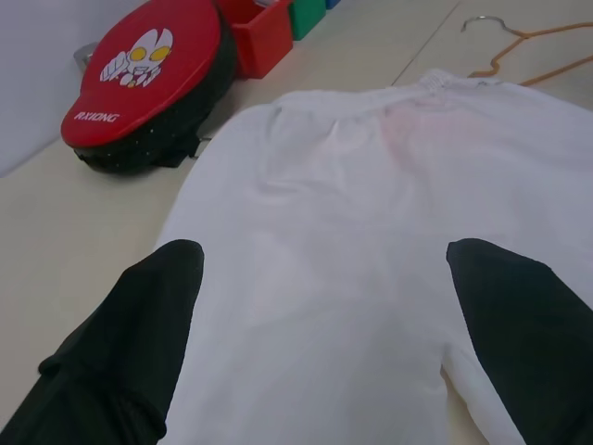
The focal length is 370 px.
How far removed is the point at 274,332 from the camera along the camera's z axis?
0.228 meters

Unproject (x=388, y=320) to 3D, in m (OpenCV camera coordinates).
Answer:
(0.056, 0.058, 0.220)

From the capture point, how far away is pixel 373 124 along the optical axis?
340 mm

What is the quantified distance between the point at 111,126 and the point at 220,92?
113 millimetres

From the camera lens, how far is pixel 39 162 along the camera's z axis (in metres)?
0.442

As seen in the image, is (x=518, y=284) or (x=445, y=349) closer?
(x=518, y=284)

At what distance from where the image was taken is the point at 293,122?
356 mm

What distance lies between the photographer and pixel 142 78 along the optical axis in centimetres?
38.0

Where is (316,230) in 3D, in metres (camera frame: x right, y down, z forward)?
(0.015, 0.005, 0.270)

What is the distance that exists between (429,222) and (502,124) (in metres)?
0.136

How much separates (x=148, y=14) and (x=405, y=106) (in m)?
0.319

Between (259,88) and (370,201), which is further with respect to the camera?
(259,88)

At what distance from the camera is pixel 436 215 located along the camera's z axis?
0.856 ft

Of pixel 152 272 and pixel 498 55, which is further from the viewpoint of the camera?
pixel 498 55

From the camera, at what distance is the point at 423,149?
0.309 metres

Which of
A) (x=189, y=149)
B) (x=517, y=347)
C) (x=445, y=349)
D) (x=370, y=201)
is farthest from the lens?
(x=189, y=149)

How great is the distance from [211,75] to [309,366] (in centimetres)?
29.1

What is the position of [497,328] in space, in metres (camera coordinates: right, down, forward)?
(0.043, 0.023, 0.078)

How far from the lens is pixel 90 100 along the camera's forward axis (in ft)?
1.295

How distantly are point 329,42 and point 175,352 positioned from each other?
20.65 inches

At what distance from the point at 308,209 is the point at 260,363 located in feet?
0.393

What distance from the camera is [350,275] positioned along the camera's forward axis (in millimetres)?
243

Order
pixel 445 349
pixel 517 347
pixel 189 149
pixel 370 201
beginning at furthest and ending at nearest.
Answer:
pixel 189 149, pixel 370 201, pixel 445 349, pixel 517 347
